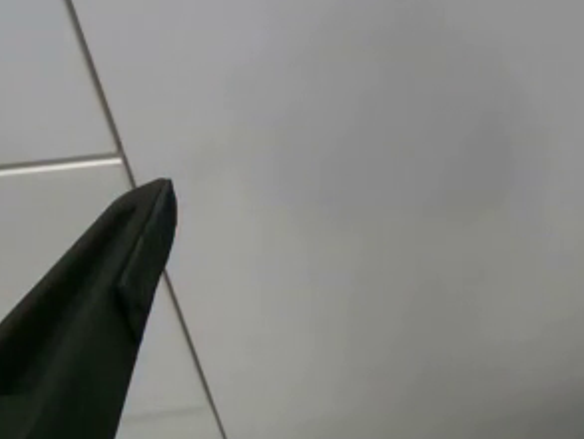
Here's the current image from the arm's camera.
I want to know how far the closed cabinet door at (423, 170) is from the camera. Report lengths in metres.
I'd estimate 0.323 metres.
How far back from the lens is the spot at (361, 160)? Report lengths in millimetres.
About 317 millimetres from the camera.
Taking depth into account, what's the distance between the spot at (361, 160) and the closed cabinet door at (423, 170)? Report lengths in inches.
I'd say 1.3 inches.
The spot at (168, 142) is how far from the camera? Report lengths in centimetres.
That's 30.6 centimetres.
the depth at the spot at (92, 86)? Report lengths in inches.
The camera is 11.3 inches from the spot at (92, 86).
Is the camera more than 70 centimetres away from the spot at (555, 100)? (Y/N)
N.
